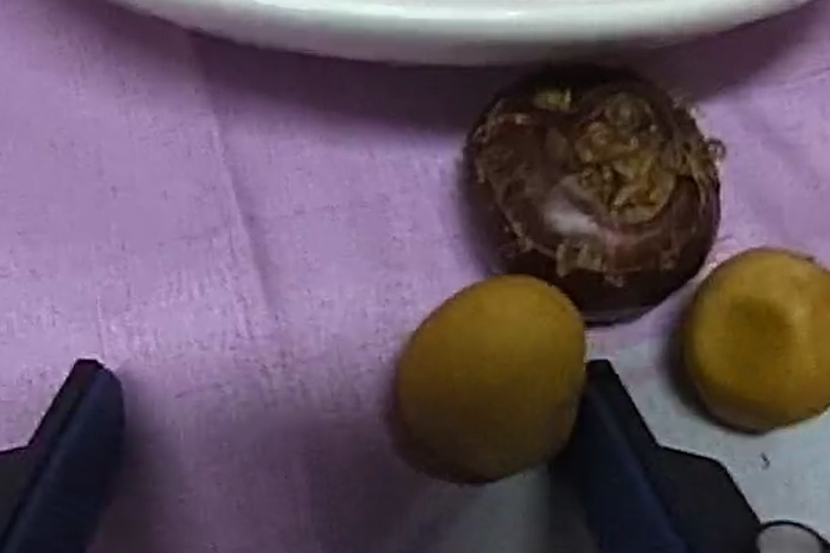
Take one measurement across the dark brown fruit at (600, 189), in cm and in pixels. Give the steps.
Actual size: about 3.9 cm
Endpoints: (482, 117), (706, 254)
Size in pixels = sqrt((706 - 482)^2 + (254 - 117)^2) = 263 px
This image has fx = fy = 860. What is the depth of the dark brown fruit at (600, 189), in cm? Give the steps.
Distance = focal length * actual size / size in pixels = 860 * 3.9 / 263 = 12.8 cm
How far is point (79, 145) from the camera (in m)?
0.143
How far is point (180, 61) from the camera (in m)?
0.153
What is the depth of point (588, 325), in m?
0.126
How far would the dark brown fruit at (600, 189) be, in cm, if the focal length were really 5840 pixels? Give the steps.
Distance = focal length * actual size / size in pixels = 5840 * 3.9 / 263 = 86.6 cm
